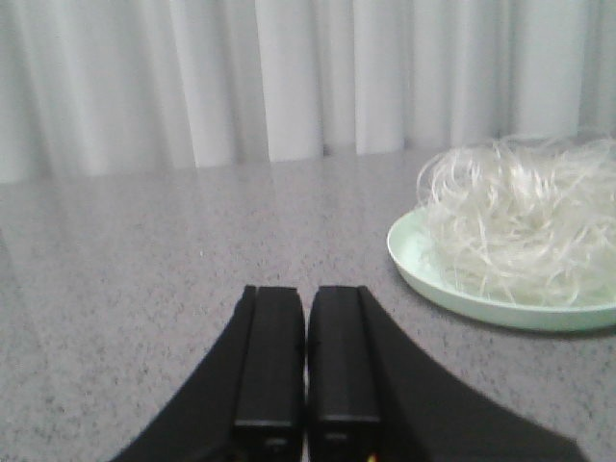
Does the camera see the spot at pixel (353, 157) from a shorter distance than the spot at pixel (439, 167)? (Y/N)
N
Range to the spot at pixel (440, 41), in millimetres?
667
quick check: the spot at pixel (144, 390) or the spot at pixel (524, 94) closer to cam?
spot at pixel (144, 390)
